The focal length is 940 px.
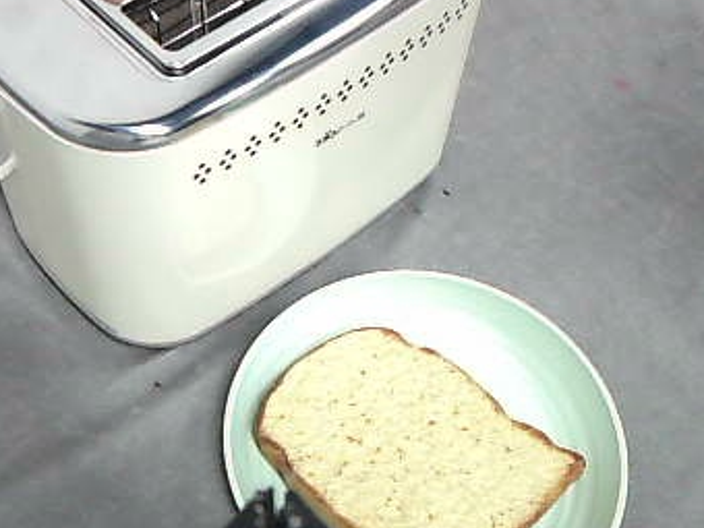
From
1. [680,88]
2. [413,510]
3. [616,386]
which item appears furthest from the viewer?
[680,88]

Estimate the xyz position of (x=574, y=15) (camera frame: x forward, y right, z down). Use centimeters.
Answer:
(70.4, 15.7, -17.6)

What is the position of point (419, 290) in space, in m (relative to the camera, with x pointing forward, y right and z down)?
(0.536, 0.038, 0.015)

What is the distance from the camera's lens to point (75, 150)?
373 mm

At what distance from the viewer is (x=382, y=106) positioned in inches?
18.50

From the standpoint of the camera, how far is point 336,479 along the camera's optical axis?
0.46m

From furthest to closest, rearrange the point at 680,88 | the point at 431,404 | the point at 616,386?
the point at 680,88 → the point at 616,386 → the point at 431,404

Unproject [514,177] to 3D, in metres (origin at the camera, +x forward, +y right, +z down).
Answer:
(0.608, 0.102, -0.054)

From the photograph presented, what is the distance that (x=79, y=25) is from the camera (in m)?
0.39

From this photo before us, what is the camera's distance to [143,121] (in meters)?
0.37

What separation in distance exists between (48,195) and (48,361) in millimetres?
124

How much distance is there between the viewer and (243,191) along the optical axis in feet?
1.41

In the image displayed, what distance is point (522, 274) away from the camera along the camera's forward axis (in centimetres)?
56.5

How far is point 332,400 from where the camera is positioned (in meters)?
0.49

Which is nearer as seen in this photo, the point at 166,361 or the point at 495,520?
the point at 495,520

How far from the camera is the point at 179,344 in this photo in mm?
509

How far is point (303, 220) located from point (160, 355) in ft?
0.37

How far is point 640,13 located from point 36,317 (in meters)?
0.47

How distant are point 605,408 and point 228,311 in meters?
0.20

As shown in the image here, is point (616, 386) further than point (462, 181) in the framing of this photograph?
No

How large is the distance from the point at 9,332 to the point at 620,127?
40.8cm

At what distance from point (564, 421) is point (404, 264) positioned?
0.13 meters

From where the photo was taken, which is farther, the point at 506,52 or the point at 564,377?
the point at 506,52
